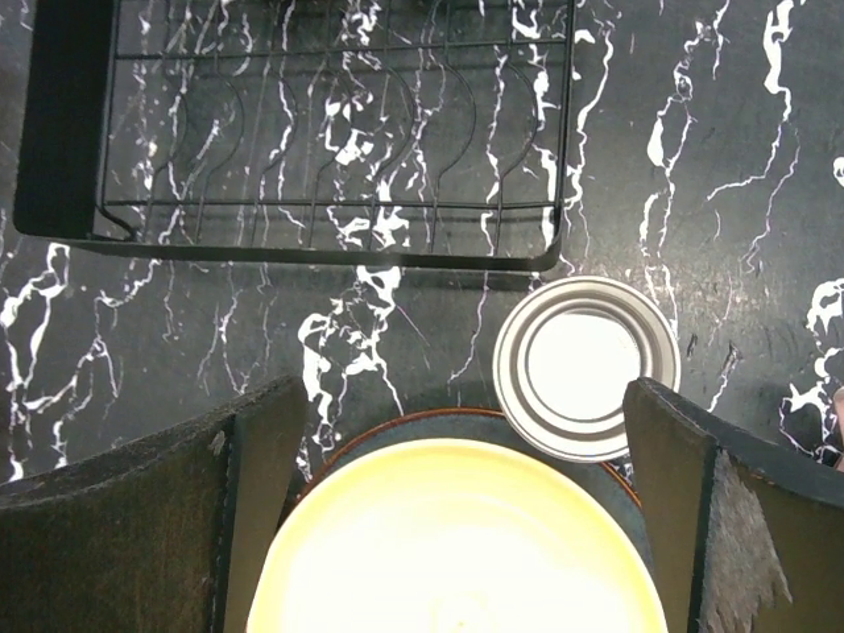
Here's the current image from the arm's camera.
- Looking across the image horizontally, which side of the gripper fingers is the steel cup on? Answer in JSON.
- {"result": "right"}
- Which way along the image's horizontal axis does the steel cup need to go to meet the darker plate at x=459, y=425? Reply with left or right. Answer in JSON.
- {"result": "left"}
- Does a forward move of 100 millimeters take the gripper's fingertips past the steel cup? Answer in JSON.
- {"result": true}
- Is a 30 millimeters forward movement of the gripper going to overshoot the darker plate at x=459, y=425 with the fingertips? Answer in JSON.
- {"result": false}
